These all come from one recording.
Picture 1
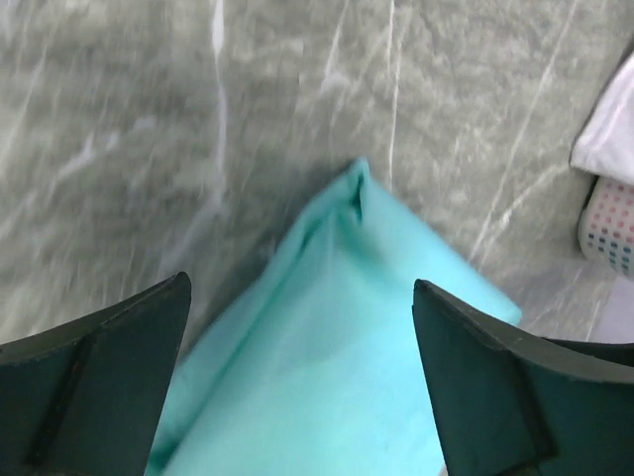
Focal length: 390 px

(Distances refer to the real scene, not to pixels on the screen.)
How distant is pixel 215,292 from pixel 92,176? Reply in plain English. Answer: Around 7.9 cm, point to point.
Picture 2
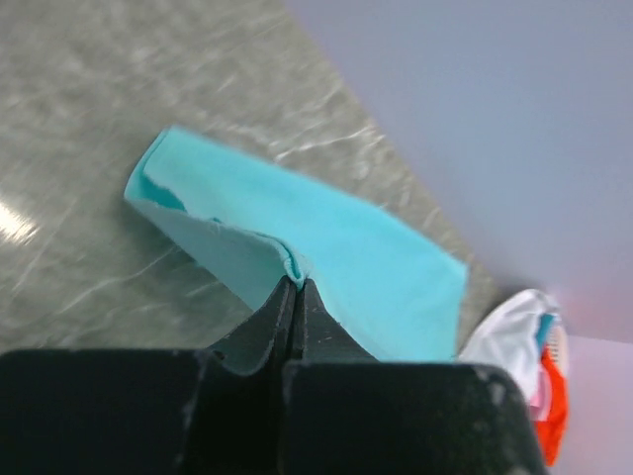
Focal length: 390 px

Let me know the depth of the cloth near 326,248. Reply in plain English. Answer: It's 47.0 cm away.
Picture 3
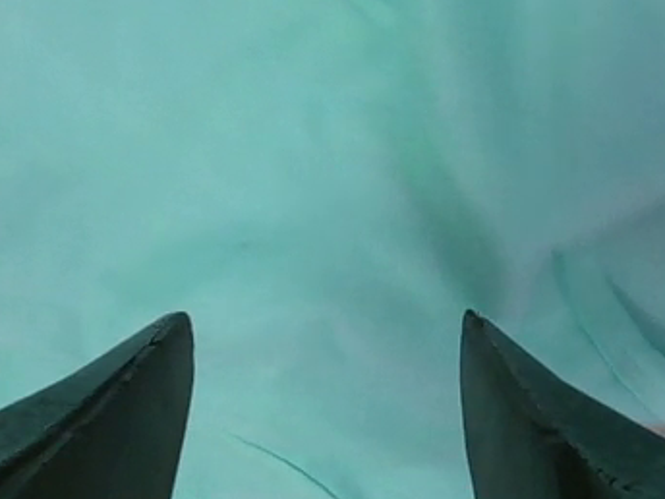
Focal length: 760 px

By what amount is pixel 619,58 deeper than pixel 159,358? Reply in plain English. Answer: My estimate is 8.7 cm.
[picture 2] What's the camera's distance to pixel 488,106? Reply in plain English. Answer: About 45.4 cm.
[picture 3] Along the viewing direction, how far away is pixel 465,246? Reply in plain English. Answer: About 24.0 cm from the camera.
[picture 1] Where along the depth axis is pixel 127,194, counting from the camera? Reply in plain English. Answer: The camera is 16.1 cm from pixel 127,194.
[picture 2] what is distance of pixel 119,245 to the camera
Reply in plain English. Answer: Estimated at 32.1 cm.
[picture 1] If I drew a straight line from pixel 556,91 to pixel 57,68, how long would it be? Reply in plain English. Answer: Somewhere around 35.6 cm.
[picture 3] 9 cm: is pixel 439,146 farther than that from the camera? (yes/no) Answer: yes
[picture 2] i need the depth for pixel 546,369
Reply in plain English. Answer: Roughly 74.3 cm.
